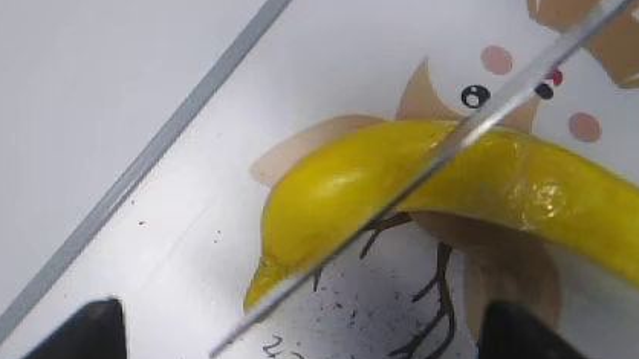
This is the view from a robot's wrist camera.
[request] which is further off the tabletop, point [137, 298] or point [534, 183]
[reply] point [534, 183]
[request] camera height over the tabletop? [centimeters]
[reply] about 30.3 centimeters
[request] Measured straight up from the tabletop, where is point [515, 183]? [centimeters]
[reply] about 3.2 centimeters
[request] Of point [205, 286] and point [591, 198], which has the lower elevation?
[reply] point [205, 286]
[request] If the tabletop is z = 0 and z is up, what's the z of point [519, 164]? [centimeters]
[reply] about 3.3 centimeters
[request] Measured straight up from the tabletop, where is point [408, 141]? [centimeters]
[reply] about 3.4 centimeters
